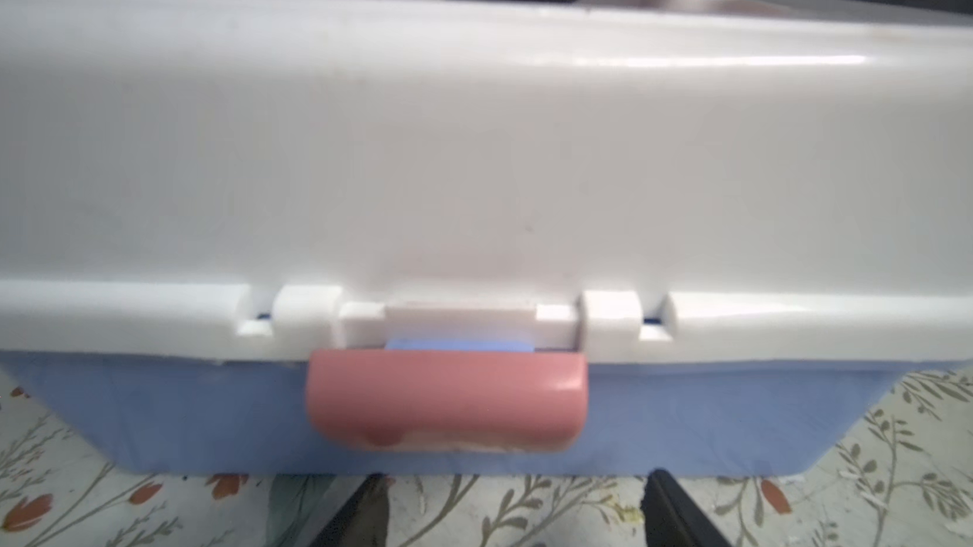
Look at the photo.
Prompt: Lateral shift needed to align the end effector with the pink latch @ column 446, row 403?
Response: left: 1.2 cm

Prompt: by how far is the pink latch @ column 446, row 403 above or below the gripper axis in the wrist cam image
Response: up: 3.4 cm

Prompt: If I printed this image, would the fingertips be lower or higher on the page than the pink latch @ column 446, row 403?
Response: lower

